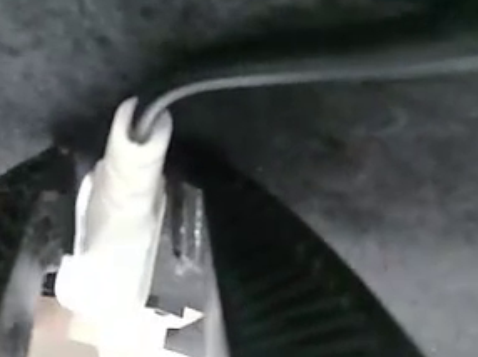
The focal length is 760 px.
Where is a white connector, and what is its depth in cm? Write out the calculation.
Pixel: (104, 281)
Edge pixels: (78, 199), (160, 222)
Apparent size = √((160 − 78)² + (222 − 199)²) = 85 px
True size ≈ 1.5 cm
Depth = focal length × true size ÷ apparent size = 760 × 1.5 ÷ 85 = 13.4 cm
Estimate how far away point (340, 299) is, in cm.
9.2
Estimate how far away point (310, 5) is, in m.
0.072
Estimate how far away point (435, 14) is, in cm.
6.7
